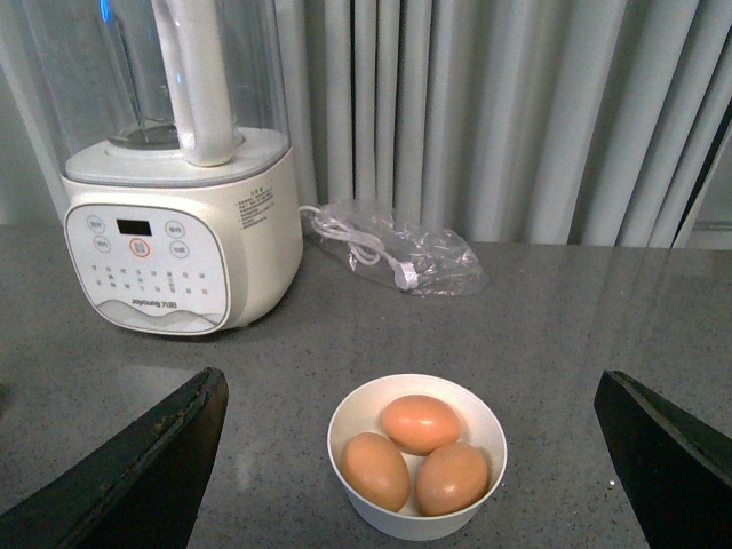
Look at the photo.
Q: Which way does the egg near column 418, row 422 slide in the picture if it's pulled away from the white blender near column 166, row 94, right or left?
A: Right.
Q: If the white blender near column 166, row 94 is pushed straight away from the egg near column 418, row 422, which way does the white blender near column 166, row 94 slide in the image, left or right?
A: Left.
